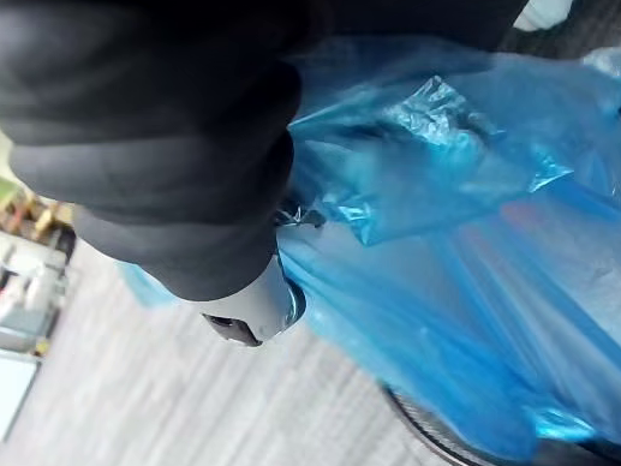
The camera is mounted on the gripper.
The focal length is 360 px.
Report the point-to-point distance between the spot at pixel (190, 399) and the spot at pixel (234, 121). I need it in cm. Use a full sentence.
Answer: A straight line from the spot at pixel (190, 399) to the spot at pixel (234, 121) would be 115.5 centimetres long.
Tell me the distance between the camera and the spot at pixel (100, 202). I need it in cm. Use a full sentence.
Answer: Seen from the camera, the spot at pixel (100, 202) lies at a depth of 10.2 centimetres.
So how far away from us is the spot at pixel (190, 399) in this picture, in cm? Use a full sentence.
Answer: From the look of it, the spot at pixel (190, 399) is 104.7 centimetres from the camera.
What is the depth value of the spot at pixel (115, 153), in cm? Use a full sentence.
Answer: The camera sees the spot at pixel (115, 153) at a depth of 8.7 centimetres.
